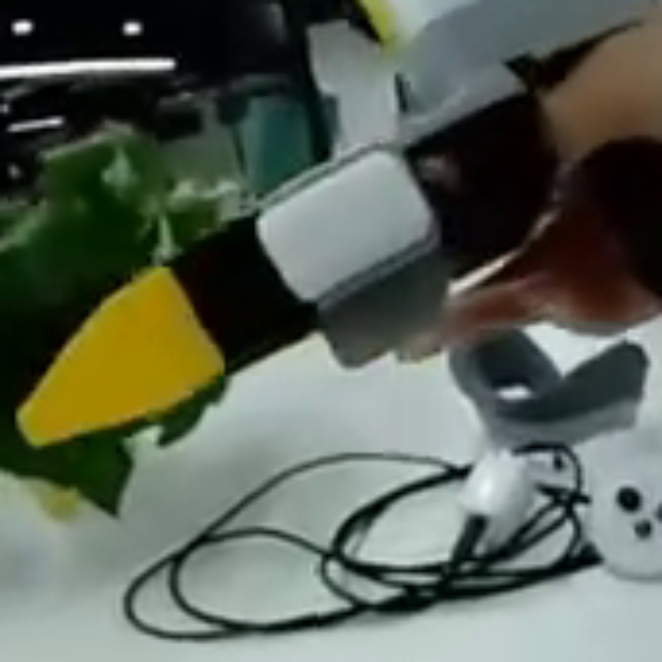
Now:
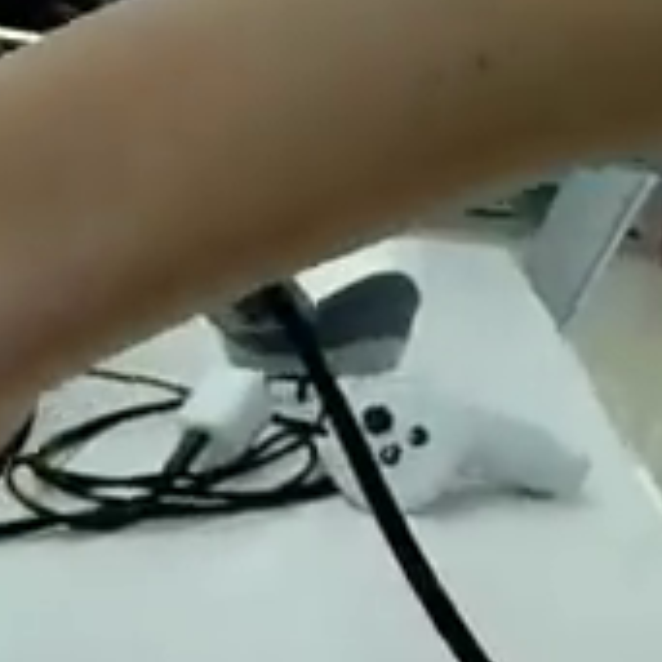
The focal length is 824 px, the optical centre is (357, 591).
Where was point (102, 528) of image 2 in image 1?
[406, 612]
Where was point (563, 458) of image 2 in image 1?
out of view
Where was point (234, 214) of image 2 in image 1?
moved
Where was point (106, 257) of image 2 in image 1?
moved
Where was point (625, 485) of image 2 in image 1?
out of view
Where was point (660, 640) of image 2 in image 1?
out of view
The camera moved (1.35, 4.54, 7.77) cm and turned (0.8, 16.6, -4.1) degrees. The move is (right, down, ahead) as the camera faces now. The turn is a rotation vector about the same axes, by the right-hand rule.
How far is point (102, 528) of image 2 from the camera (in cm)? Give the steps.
In image 1: (406, 612)
Lens distortion: too large to triangulate
Depth: about 37.6 cm
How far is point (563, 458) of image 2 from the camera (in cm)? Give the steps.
In image 1: out of view, so can't triangulate
Depth: about 41.9 cm
